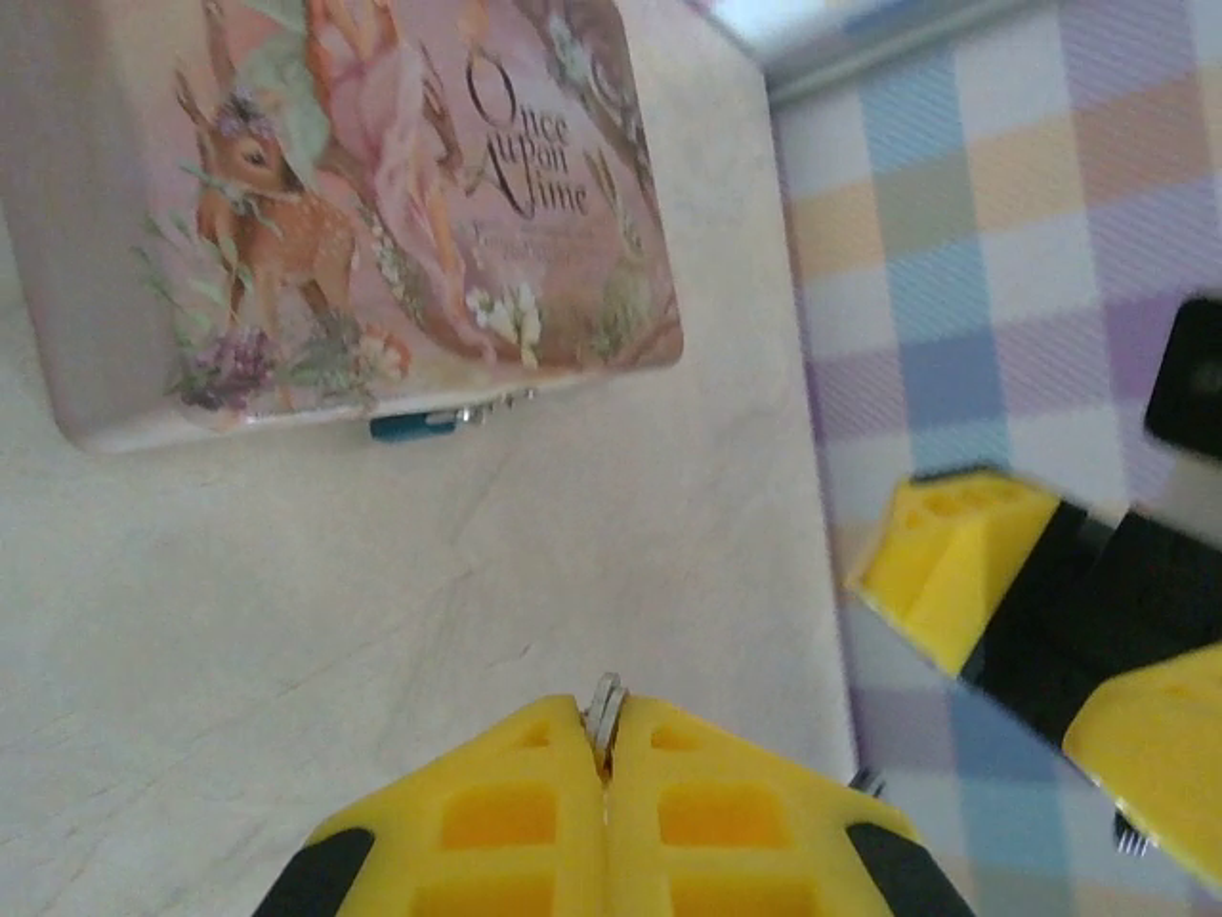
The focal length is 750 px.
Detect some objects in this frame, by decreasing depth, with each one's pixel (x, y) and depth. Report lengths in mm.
1. plaid cloth: [999, 235], 703 mm
2. pink storybook box: [222, 214], 182 mm

